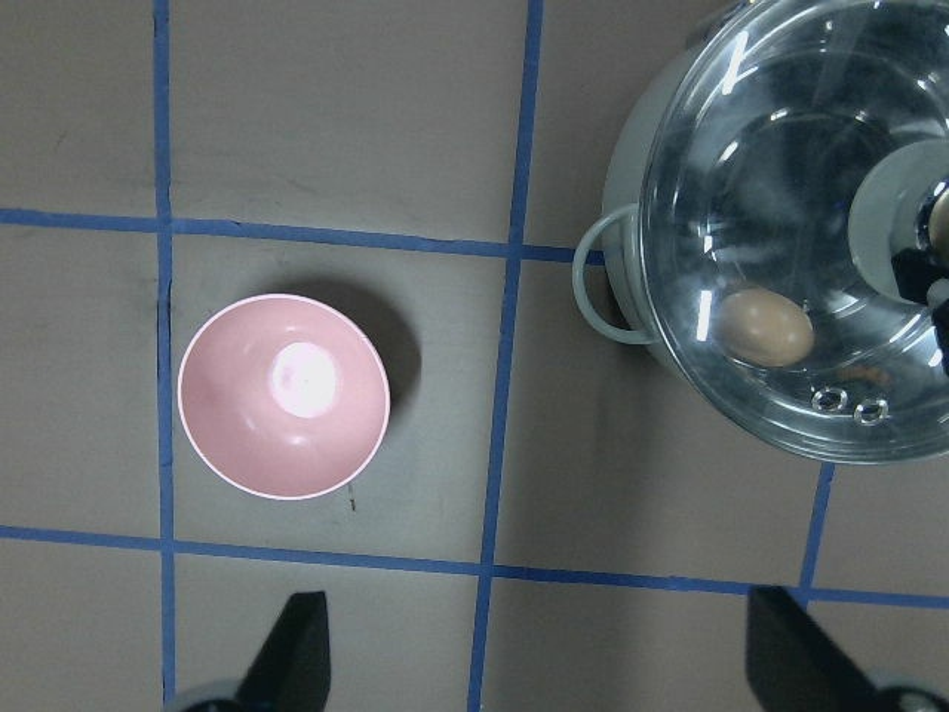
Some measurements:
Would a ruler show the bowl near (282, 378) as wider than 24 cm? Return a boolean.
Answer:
false
